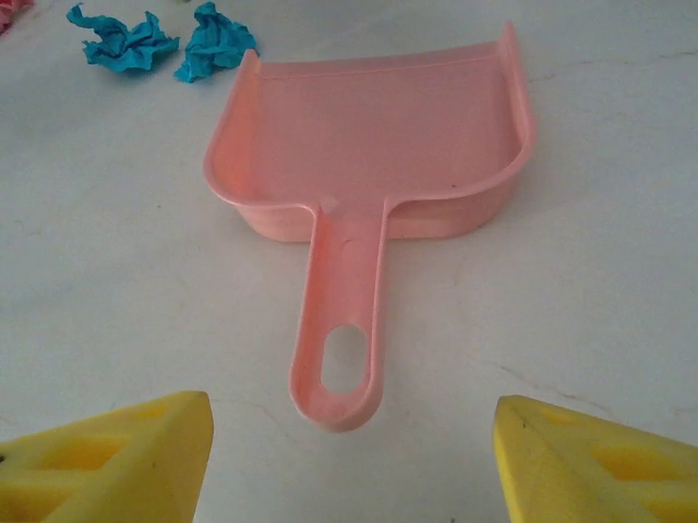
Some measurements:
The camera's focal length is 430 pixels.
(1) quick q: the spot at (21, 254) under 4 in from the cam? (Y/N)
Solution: N
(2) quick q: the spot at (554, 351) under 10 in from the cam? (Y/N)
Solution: Y
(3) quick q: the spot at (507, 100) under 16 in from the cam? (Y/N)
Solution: Y
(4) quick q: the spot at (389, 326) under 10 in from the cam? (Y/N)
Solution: Y
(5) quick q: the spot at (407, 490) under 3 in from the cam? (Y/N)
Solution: N
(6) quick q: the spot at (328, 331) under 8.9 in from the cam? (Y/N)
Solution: Y
